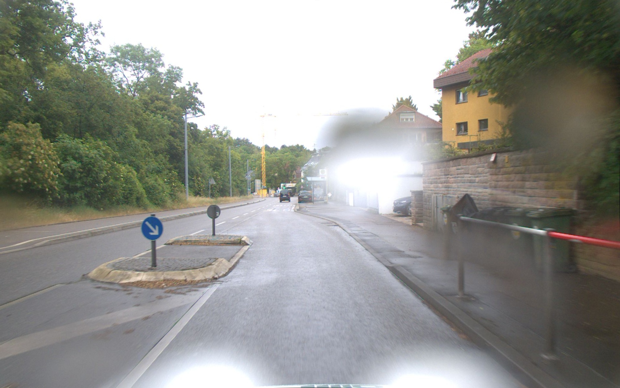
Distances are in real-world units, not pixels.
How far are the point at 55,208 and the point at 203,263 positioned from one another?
58.1 feet

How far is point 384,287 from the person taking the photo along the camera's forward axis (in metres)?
8.36

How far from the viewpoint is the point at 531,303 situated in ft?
21.3

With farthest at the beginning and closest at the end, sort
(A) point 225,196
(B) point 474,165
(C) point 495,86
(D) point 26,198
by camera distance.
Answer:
1. (A) point 225,196
2. (D) point 26,198
3. (B) point 474,165
4. (C) point 495,86

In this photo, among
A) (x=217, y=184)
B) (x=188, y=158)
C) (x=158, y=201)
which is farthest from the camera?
(x=217, y=184)

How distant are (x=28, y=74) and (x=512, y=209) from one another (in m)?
43.0

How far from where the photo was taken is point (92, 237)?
1739 centimetres

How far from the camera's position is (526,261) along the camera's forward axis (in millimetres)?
9856

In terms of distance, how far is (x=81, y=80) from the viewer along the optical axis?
136ft

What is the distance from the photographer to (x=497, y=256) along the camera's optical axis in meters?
11.1

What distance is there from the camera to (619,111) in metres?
7.50

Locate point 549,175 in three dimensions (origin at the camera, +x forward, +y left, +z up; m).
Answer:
(10.21, -4.59, 0.30)

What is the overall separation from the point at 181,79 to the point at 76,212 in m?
43.5

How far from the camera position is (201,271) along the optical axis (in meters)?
9.12

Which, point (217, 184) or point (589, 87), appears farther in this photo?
point (217, 184)

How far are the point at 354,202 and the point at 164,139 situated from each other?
21.4 meters

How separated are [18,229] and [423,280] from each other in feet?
53.6

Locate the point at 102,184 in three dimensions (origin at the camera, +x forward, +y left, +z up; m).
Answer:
(29.01, 11.82, 0.34)

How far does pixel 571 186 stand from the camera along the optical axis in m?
9.40

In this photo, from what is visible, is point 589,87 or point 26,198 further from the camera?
point 26,198

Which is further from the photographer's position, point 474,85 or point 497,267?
point 474,85

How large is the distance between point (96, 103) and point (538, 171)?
36116 mm

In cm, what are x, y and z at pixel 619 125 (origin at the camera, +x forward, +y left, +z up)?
(710, -414, 85)
